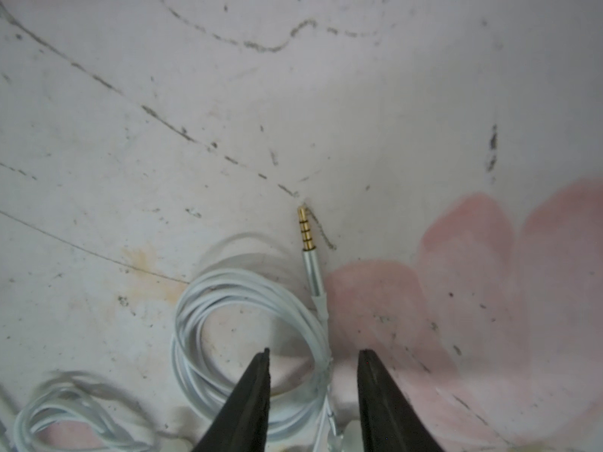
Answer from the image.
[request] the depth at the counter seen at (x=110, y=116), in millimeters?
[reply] 92 millimeters
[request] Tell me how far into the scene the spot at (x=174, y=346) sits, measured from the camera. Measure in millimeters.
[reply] 112 millimeters
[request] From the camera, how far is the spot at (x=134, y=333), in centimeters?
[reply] 11.4 centimeters
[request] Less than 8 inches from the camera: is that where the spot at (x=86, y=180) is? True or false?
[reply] true
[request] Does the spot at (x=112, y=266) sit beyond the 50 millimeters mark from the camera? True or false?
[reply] true
